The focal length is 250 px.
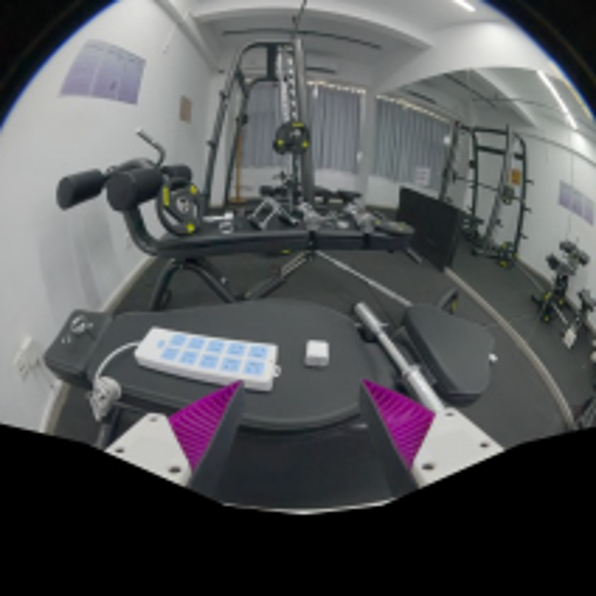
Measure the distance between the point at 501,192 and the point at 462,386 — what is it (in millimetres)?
3630

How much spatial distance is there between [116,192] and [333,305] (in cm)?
140.3

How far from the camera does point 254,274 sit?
195.0cm

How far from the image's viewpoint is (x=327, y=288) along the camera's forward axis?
5.976ft

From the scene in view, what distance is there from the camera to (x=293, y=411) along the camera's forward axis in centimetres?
38.5

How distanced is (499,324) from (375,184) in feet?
12.788

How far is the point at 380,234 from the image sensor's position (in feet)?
3.326

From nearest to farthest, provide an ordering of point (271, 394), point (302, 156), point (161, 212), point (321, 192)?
point (271, 394), point (161, 212), point (302, 156), point (321, 192)

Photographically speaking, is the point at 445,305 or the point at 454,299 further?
the point at 454,299

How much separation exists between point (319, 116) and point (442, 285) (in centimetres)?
374.8

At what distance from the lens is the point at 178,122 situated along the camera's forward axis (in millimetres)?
1985

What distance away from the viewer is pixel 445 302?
1.000 meters

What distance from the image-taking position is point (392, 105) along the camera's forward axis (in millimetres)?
3510

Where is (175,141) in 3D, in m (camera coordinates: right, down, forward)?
(-1.397, -1.743, 2.091)

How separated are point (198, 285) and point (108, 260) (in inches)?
29.47

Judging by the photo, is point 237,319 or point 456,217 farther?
point 456,217

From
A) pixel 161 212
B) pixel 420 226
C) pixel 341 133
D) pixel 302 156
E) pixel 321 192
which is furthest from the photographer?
pixel 341 133

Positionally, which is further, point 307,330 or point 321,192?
point 321,192

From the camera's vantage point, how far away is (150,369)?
1.401 ft

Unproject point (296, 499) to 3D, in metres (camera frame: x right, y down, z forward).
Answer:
(-0.011, 0.713, 0.645)

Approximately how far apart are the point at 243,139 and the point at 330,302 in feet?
12.267

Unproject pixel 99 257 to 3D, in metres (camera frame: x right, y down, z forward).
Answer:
(-1.278, -0.249, 1.168)

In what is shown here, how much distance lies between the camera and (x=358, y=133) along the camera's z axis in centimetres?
384.9
